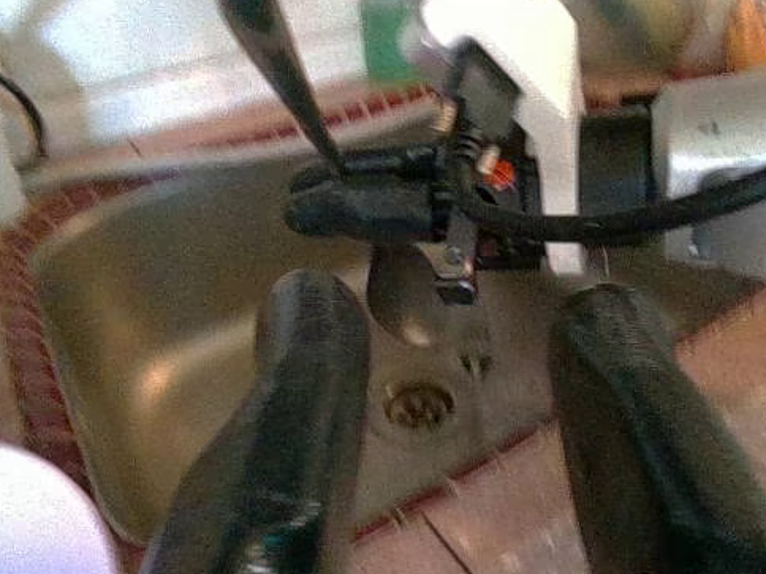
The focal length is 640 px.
Prompt: Can I get the width of the drain at (418, 408) in cm?
Response: 5.1

